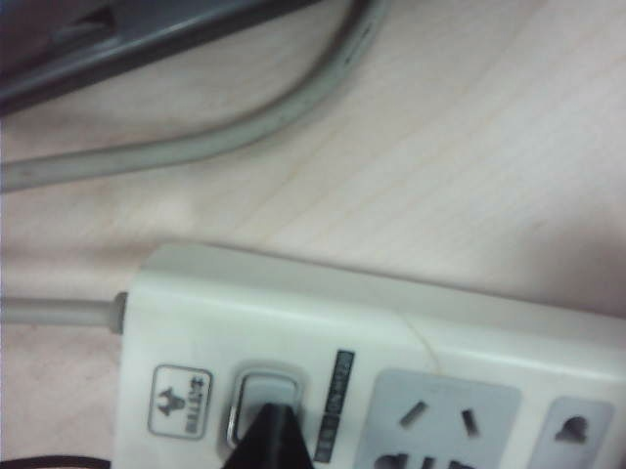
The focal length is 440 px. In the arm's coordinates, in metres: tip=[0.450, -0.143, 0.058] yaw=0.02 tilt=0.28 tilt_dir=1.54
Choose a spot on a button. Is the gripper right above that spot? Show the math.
Button: at (261, 401)
Spot straight below the gripper: (288, 338)
Error right in the picture ≈ -0.003 m
Error up in the picture ≈ 0.004 m
Picture right, in the arm's axes = (cos(yaw), sin(yaw)) = (cos(0.02), sin(0.02)) = (1.000, 0.020)
Picture up, in the arm's axes = (-sin(yaw), cos(yaw)) = (-0.020, 1.000)
Move = error right × picture right + error up × picture up = -0.003 × (1.000, 0.020) + 0.004 × (-0.020, 1.000) = (-0.003, 0.004) m
Goal = tip + move = (0.450, -0.143) + (-0.003, 0.004) = (0.447, -0.139) m
Length of the move = √((-0.003)² + 0.004²) = 0.005 m
Lined up (within 0.02 m)? 0.005 < 0.02, so yes
